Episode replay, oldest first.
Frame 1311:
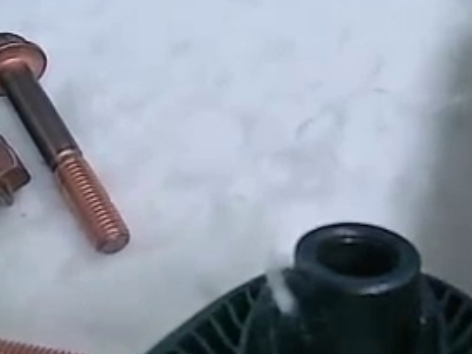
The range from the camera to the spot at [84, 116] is two hundred forty-one millimetres.
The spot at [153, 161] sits two hundred thirty millimetres from the camera.
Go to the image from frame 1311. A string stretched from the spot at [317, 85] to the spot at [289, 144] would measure twenty-four millimetres.
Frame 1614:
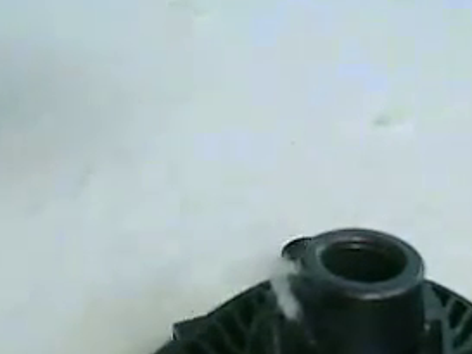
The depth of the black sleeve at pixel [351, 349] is one hundred sixteen millimetres.
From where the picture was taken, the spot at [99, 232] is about two hundred ninety-four millimetres away.
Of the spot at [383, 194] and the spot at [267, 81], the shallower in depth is the spot at [383, 194].
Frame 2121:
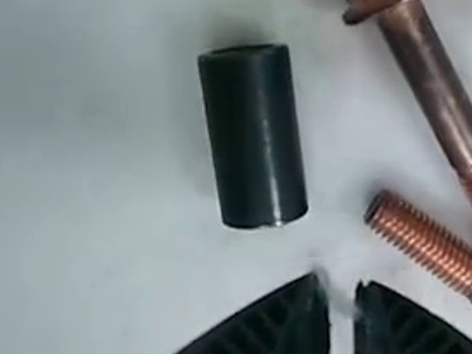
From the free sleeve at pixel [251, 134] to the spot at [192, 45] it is twenty-five millimetres.
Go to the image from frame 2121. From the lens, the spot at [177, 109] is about one hundred sixty-six millimetres away.
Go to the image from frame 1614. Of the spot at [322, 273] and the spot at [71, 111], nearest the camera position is the spot at [322, 273].
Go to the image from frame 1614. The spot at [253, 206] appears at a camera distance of three hundred two millimetres.
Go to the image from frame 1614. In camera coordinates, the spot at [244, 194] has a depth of three hundred seven millimetres.
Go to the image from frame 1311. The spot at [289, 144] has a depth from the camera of two hundred twenty-nine millimetres.
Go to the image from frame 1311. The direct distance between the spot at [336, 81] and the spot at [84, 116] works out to seventy-six millimetres.
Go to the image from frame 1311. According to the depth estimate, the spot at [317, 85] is two hundred forty-one millimetres from the camera.
